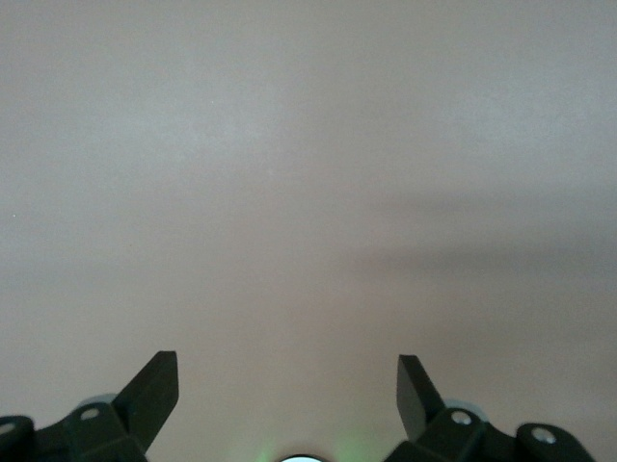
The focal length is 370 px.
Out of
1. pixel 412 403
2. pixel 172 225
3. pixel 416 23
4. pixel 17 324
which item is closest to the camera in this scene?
pixel 412 403

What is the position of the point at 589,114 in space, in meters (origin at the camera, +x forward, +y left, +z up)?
(0.561, -0.421, 0.184)

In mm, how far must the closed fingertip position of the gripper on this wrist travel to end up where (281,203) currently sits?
451

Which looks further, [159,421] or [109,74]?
[109,74]

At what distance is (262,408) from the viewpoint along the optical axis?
2.192 feet

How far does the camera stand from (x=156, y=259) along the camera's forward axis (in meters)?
0.622

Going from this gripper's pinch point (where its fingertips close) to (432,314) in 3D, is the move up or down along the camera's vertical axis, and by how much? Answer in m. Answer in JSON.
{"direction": "down", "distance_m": 0.071}

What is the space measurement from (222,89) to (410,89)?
0.286 metres

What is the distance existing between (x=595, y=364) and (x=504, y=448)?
709 millimetres

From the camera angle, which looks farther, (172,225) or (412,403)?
(172,225)

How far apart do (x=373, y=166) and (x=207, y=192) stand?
0.875 feet

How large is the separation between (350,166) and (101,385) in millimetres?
585

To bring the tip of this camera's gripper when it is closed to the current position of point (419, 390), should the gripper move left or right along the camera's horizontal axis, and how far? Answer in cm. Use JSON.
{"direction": "right", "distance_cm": 4.6}

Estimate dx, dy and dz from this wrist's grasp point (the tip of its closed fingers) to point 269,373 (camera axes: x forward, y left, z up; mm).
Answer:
(491, 64, -182)

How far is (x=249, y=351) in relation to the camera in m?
0.649

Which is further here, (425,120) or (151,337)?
(151,337)

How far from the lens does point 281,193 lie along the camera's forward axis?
0.597 metres

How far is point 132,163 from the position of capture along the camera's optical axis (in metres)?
0.593

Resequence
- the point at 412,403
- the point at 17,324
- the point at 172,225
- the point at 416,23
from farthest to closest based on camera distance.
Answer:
the point at 17,324
the point at 172,225
the point at 416,23
the point at 412,403

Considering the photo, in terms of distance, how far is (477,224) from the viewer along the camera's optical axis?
597 millimetres

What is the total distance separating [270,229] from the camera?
60.8 cm

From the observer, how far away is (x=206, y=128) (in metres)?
0.581

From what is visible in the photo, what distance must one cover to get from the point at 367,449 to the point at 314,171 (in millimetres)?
509

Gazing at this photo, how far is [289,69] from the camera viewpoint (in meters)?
0.562

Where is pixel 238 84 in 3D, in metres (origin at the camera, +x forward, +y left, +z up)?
(0.567, 0.111, 0.230)

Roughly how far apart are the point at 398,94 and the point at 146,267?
493 mm

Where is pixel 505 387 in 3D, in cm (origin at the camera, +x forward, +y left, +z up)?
(64.8, -33.9, -26.7)
